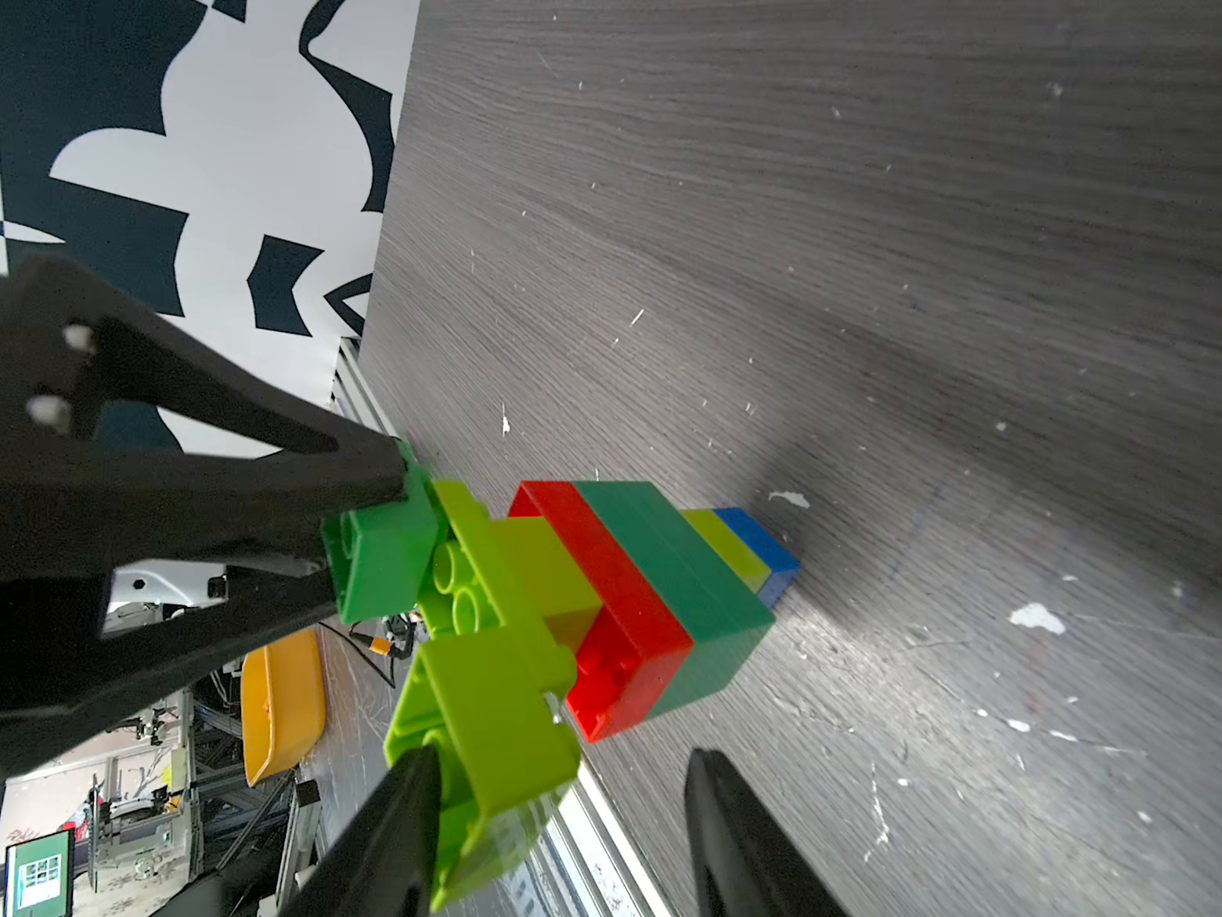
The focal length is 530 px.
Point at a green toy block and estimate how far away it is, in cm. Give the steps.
Location: (541, 562)
Endpoints: (515, 517), (586, 634)
Span in the image = sqrt((586 - 515)**2 + (634 - 517)**2) = 137 px
Physical span ~ 3.3 cm
Distance = focal length * physical span / span in the image = 530 * 3.3 / 137 = 12.8 cm
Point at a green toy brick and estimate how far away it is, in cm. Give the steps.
Location: (379, 543)
Endpoints: (323, 544), (443, 517)
Span in the image = sqrt((443 - 323)**2 + (544 - 517)**2) = 123 px
Physical span ~ 3.1 cm
Distance = focal length * physical span / span in the image = 530 * 3.1 / 123 = 13.4 cm
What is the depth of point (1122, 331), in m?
0.129
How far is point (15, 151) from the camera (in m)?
0.454
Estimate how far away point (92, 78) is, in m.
0.456
